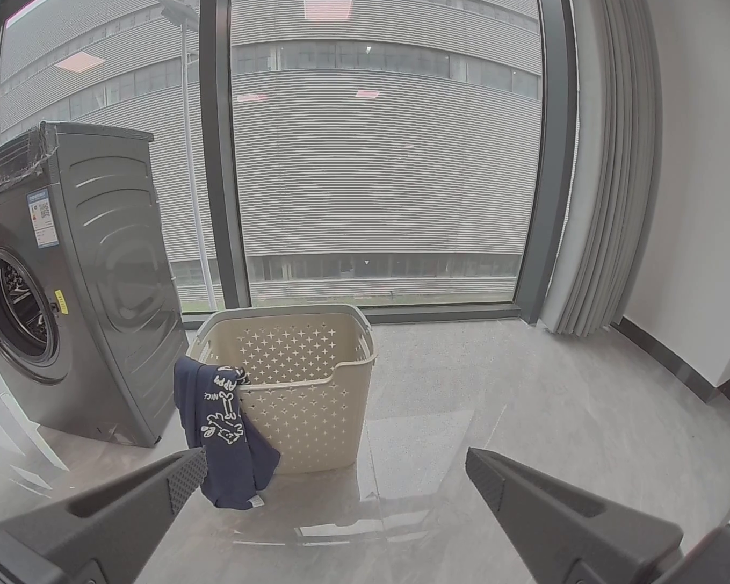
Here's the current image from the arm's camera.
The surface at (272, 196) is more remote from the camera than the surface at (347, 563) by 702 mm.
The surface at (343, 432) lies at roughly 556 mm from the camera.
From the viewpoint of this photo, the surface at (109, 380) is 459 mm away.
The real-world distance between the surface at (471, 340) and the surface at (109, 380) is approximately 1316 mm.
